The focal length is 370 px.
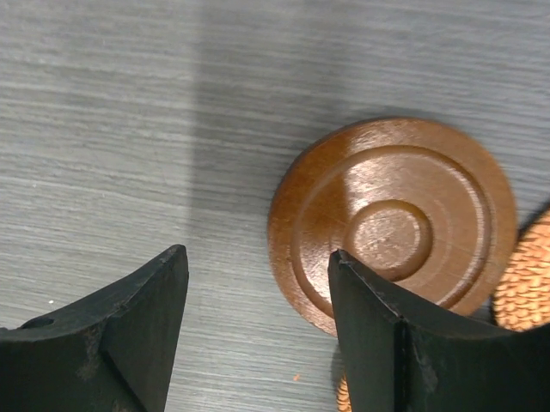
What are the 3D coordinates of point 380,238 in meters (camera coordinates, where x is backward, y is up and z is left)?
(-0.174, -0.015, -0.049)

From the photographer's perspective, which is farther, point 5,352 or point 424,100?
point 424,100

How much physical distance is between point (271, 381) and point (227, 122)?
14.4 centimetres

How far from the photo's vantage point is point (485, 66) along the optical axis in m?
0.154

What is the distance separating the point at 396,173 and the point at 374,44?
54 mm

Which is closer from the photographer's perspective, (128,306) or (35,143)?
(128,306)

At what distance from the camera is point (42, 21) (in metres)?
0.152

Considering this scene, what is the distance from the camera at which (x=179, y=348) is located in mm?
202

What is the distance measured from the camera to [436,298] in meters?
0.179

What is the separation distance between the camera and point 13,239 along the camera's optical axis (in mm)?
183

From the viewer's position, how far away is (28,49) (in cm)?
15.6

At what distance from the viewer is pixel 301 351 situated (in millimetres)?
200

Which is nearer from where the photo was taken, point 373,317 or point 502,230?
point 373,317

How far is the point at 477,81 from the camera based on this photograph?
156 millimetres

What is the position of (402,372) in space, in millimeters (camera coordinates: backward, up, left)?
(-72, -33, -25)

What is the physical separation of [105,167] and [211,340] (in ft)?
0.345

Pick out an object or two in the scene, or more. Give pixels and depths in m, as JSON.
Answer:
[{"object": "ringed coaster", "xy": [394, 223], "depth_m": 0.172}]

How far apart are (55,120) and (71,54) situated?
0.030 meters
